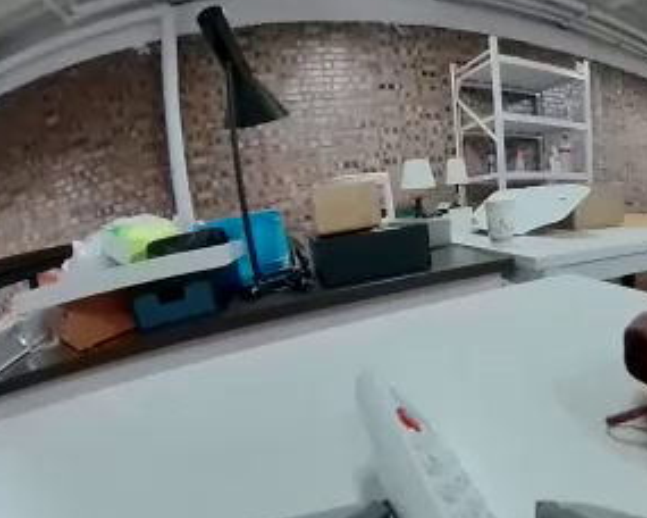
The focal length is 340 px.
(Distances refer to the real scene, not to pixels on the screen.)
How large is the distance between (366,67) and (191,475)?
116.45 inches

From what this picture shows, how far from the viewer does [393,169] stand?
2735 mm

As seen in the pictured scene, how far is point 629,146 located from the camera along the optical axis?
2882 millimetres

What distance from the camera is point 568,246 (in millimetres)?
589

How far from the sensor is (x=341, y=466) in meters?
0.163

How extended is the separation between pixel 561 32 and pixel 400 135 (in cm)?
203.0

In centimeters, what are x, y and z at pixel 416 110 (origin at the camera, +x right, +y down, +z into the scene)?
(67.7, -121.7, 269.3)

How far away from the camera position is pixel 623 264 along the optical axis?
21.68 inches

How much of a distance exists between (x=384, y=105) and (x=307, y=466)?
2865 mm

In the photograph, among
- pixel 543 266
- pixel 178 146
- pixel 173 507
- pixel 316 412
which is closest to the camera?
pixel 173 507

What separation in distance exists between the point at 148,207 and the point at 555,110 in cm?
341.9

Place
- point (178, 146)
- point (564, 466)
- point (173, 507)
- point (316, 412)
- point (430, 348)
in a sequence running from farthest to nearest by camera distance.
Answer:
point (178, 146)
point (430, 348)
point (316, 412)
point (173, 507)
point (564, 466)

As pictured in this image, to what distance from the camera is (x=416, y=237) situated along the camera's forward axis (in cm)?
60.8

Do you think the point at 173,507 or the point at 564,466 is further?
the point at 173,507

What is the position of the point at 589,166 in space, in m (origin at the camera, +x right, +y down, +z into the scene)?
(2.097, -0.894, 2.311)

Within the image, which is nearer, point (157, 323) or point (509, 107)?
point (157, 323)

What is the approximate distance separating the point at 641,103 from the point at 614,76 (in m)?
0.532

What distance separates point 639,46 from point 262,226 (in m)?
4.317

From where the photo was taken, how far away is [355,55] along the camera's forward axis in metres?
2.619

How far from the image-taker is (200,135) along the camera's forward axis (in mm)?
2609

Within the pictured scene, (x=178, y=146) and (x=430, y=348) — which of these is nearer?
(x=430, y=348)

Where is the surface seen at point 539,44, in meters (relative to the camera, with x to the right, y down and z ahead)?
(1.794, -2.140, 2.656)

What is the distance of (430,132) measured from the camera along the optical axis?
8.937ft
